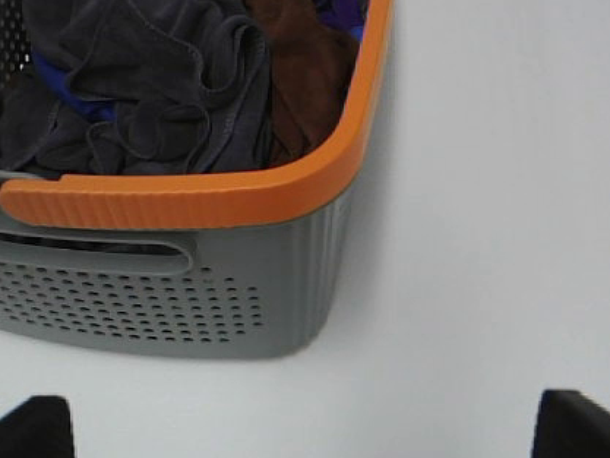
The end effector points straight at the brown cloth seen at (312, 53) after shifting zero inches right and one inch up.
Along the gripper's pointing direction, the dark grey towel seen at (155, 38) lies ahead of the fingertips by fourteen inches.
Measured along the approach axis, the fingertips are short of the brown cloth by fifteen inches.
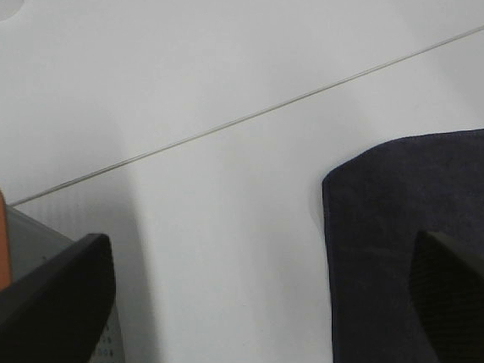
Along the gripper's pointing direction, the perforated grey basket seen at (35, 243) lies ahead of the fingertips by six inches.
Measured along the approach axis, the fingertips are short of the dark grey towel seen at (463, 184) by ten inches.
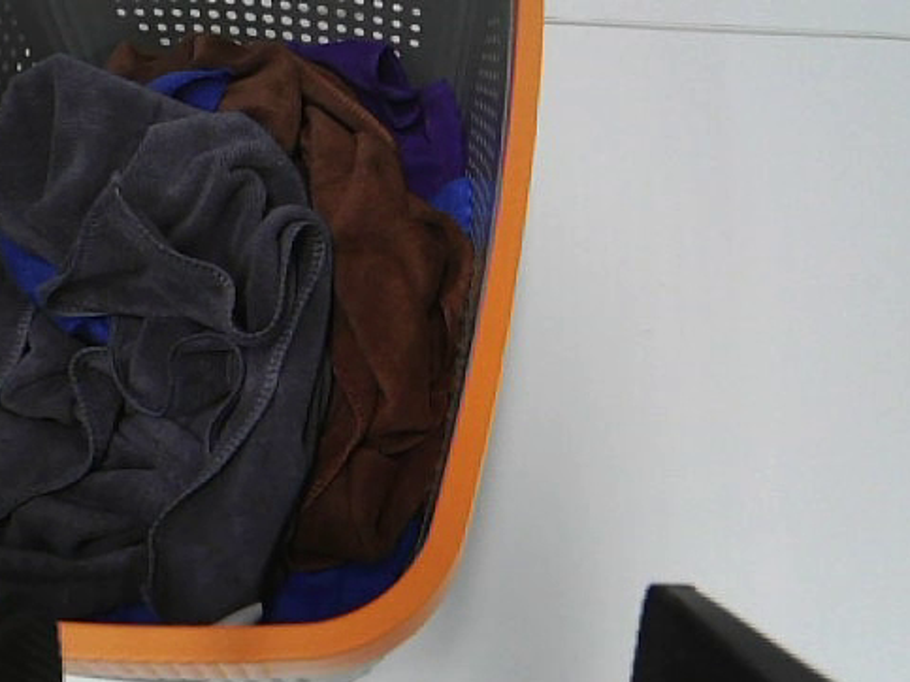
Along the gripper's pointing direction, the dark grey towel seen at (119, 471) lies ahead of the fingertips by ten inches.
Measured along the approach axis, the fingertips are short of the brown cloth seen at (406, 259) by twelve inches.
